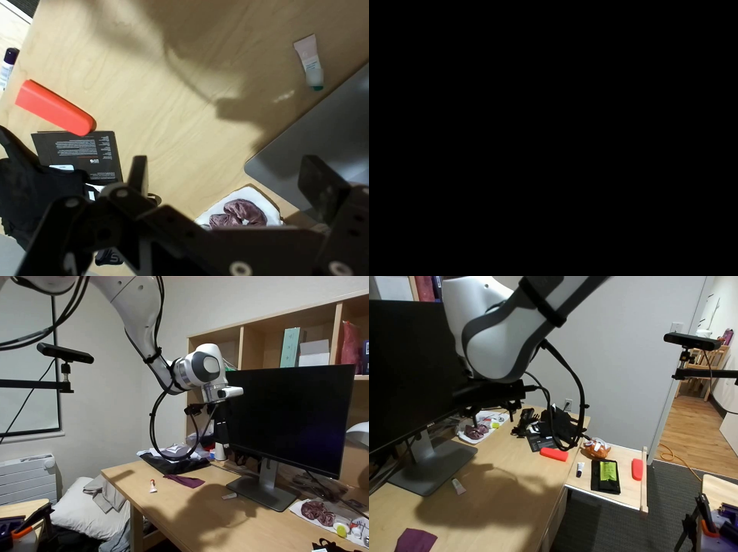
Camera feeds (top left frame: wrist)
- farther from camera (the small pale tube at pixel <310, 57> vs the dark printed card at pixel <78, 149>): The dark printed card.
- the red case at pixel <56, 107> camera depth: 38.7 centimetres.
